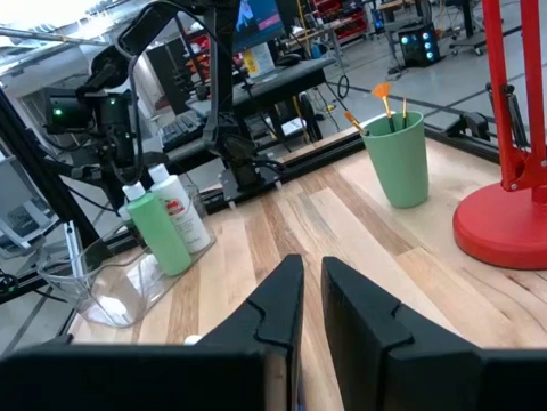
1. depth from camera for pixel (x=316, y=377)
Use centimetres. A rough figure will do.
approximately 35 centimetres
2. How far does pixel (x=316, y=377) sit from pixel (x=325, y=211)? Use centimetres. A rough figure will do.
approximately 32 centimetres
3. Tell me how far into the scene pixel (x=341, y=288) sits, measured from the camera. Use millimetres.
approximately 82 millimetres
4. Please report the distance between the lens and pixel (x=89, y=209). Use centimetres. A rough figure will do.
approximately 86 centimetres
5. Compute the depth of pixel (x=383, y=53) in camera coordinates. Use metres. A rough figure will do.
approximately 5.35 metres
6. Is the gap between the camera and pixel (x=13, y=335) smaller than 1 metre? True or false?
false
